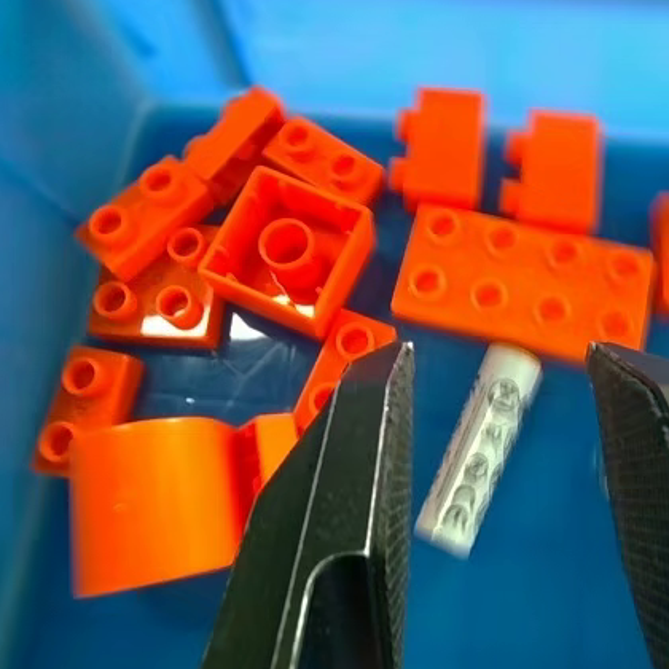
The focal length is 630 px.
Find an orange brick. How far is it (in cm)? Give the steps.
Position in the image: (486, 277)
Edge pixels: (404, 260), (646, 314)
Apparent size = √((646 − 404)² + (314 − 260)²) = 248 px
True size ≈ 6.1 cm
Distance = focal length × true size / apparent size = 630 × 6.1 / 248 = 15.5 cm
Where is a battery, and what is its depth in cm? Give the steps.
Position in the image: (504, 389)
Edge pixels: (439, 544), (520, 348)
Apparent size = √((520 − 439)² + (544 − 348)²) = 212 px
True size ≈ 4.9 cm
Distance = focal length × true size / apparent size = 630 × 4.9 / 212 = 14.6 cm
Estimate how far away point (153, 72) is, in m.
0.17
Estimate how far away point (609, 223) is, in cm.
17.0
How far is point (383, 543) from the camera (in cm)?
6.1
